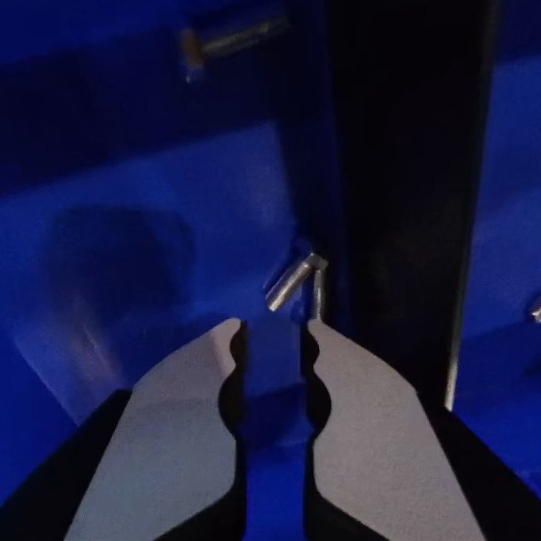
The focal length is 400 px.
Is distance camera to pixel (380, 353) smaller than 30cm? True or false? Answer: True.
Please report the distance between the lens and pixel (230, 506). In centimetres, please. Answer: 6.4cm.
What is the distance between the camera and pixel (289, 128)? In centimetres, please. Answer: 14.0cm.
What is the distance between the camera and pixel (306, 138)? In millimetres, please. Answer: 143mm.
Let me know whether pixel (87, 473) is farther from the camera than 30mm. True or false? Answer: True.
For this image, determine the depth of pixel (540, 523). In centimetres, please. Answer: 6.0cm.
